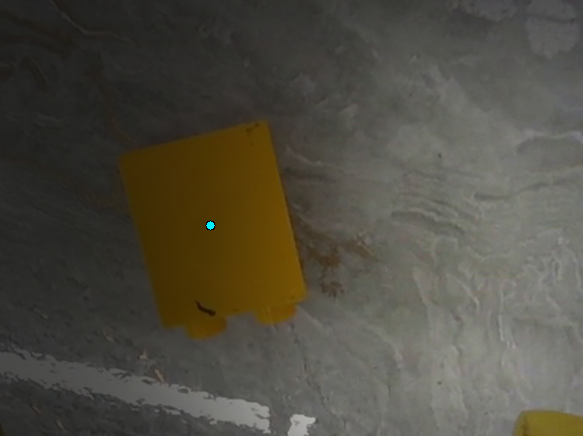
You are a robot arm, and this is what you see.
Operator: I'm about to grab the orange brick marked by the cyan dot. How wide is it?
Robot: 0.032 m
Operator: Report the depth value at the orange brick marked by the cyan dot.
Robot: 0.123 m
